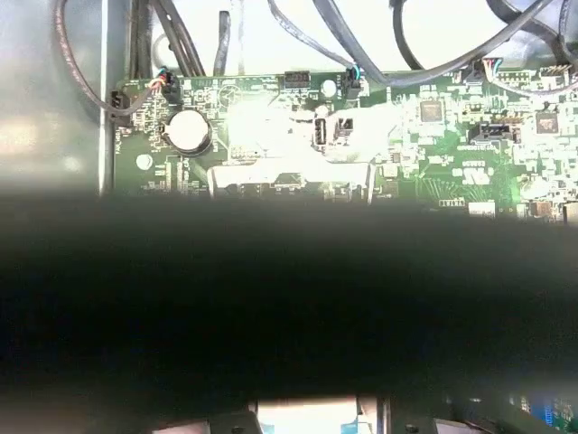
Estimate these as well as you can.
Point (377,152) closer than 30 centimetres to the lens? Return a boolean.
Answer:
true
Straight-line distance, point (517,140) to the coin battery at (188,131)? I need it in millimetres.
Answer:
165 millimetres
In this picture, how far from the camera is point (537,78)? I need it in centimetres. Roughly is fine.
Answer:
18 centimetres
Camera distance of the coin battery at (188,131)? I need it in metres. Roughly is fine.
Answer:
0.18 metres
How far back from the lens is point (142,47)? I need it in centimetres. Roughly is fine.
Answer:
20 centimetres
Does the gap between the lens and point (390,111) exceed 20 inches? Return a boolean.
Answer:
false
